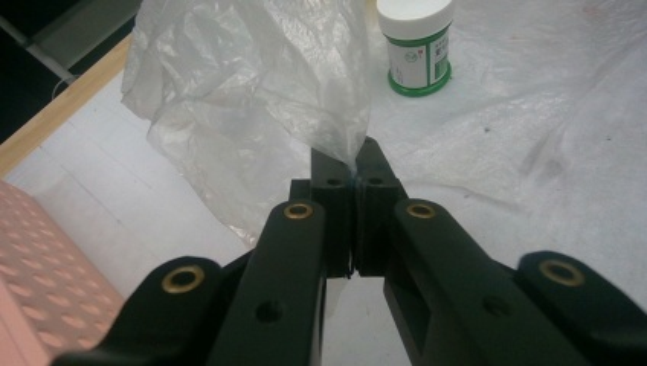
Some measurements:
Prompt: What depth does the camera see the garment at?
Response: This photo doesn't show any garment.

Prompt: jar visible?
Response: yes

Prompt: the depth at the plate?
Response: This photo doesn't show any plate.

Prompt: Tell me the distance between the camera and the spot at pixel [356, 29].
Response: Around 11.6 centimetres.

